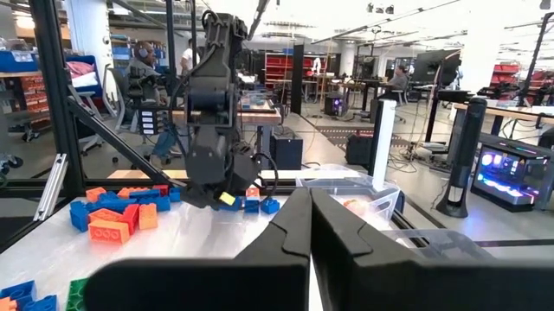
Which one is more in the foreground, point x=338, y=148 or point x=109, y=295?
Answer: Point x=109, y=295
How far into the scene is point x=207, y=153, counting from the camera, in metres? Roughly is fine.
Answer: About 0.4 metres
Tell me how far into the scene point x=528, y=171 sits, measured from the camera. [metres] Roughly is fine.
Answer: About 2.6 metres
